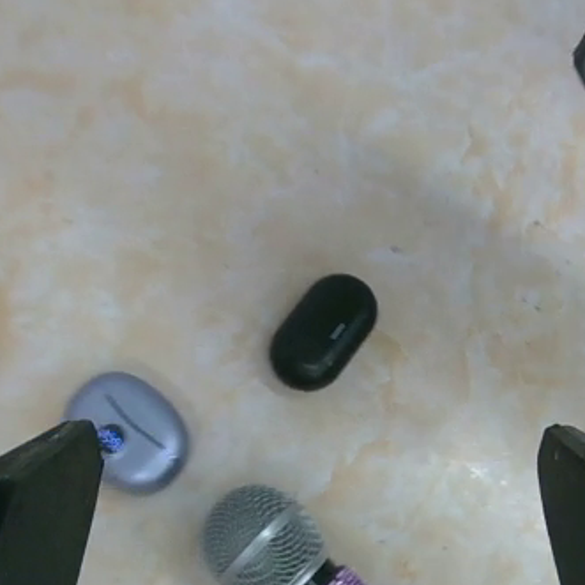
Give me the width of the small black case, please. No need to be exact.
Just about 0.04 meters.

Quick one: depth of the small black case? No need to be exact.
It's roughly 0.38 meters from the lens.

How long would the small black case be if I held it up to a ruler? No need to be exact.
It measures roughly 0.07 meters.

